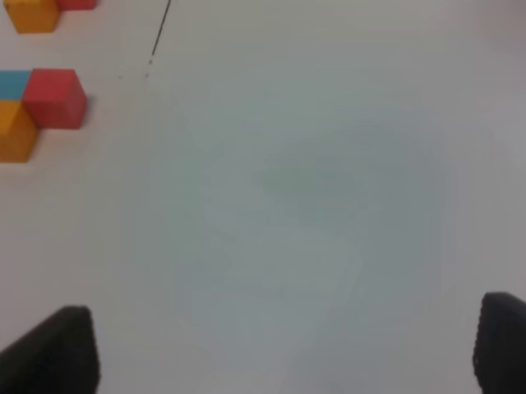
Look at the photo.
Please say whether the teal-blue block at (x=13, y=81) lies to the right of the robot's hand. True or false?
false
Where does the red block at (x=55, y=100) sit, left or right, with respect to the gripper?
left
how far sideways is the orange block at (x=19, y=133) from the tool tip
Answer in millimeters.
198 left
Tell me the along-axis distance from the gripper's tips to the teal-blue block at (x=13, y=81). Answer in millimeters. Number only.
349
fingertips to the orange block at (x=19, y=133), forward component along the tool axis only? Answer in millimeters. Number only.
318
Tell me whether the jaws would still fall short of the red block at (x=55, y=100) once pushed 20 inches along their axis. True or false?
false
